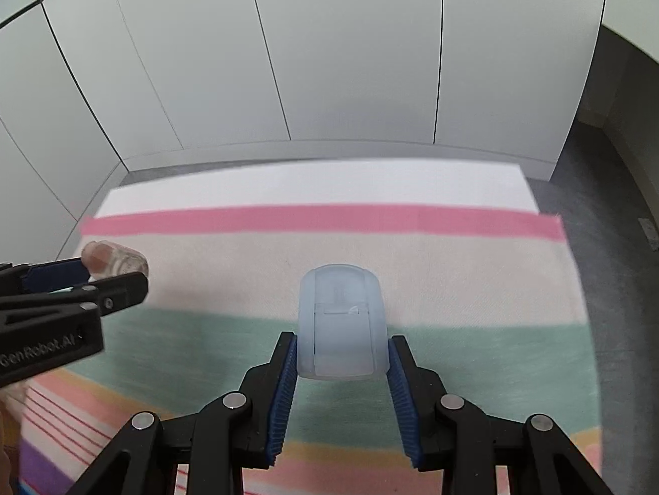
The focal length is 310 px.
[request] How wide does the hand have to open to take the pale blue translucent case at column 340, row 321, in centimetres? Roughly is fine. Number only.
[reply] 4
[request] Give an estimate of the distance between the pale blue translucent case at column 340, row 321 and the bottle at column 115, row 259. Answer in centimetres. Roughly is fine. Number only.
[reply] 15
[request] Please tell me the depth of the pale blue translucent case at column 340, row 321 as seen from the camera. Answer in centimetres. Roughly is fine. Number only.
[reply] 12
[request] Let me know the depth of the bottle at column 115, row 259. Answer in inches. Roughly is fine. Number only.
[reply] 6
